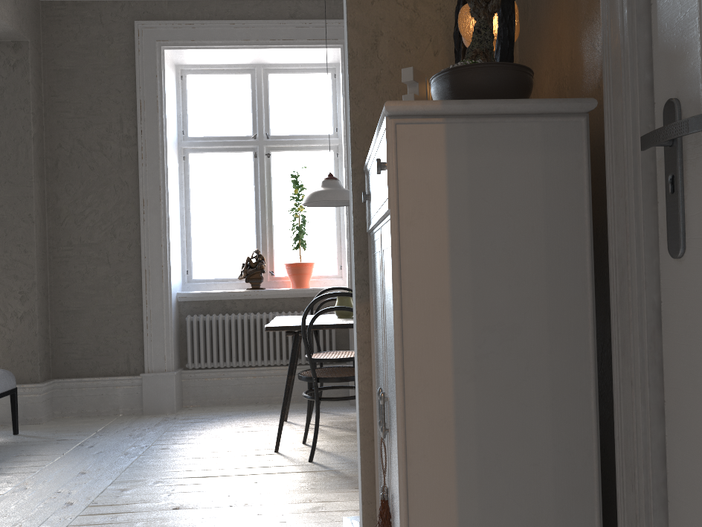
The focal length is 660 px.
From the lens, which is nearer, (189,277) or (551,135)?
(551,135)

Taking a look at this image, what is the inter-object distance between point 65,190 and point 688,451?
497 cm

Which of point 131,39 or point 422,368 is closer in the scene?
point 422,368

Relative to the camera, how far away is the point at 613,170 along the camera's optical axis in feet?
3.49

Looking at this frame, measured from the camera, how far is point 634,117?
1.01 meters

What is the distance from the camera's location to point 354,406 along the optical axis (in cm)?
503

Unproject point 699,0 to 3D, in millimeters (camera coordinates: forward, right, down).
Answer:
(869, 466, -352)

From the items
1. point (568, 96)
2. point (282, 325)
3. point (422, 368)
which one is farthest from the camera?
point (282, 325)

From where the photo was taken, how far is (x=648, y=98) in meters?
1.00

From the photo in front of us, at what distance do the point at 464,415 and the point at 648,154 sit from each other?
507 mm

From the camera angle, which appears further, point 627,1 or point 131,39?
point 131,39

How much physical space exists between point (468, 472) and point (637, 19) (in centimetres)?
77

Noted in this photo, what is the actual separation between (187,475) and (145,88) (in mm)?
3004

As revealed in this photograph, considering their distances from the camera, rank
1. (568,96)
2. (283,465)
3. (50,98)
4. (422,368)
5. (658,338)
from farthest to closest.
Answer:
(50,98), (283,465), (568,96), (422,368), (658,338)

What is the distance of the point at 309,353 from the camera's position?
11.8 feet

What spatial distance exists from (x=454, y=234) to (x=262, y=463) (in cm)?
280

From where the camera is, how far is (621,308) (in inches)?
41.5

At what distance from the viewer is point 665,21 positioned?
954 millimetres

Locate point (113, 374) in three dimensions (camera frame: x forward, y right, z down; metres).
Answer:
(5.04, -1.80, 0.84)

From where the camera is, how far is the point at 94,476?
3.45 meters

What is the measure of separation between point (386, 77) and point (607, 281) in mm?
834

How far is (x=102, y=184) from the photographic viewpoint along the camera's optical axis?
16.6 feet

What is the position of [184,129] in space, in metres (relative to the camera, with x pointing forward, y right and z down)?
(5.48, -1.37, -1.10)
